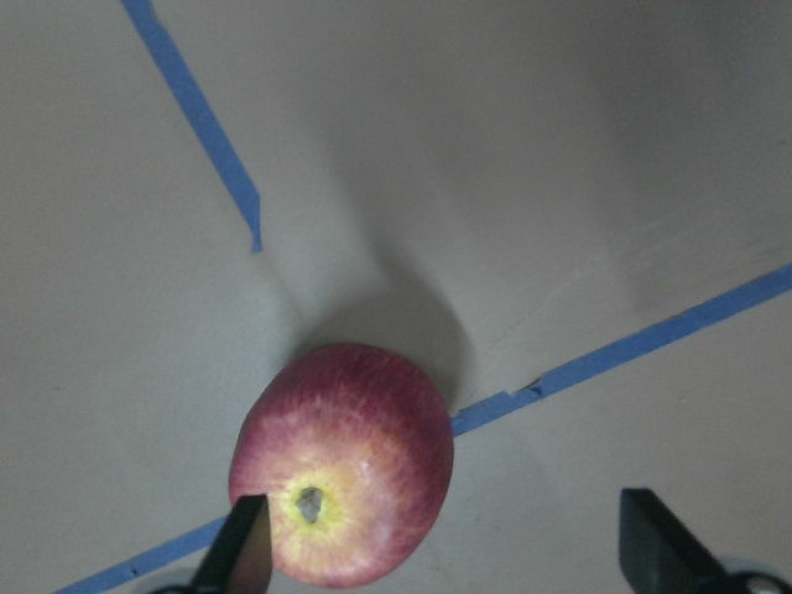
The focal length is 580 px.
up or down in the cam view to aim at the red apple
Up.
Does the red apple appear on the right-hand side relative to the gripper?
No.
